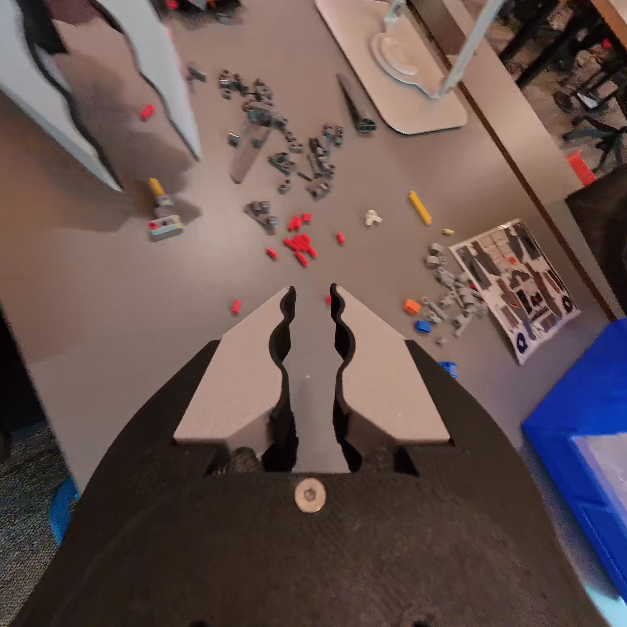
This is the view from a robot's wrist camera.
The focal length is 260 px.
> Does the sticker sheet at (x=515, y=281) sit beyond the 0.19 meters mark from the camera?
Yes
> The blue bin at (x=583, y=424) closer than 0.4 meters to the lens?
Yes
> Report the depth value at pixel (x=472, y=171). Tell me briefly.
From the lens, pixel (x=472, y=171) is about 0.361 meters away.
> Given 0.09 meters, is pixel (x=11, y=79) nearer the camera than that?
No
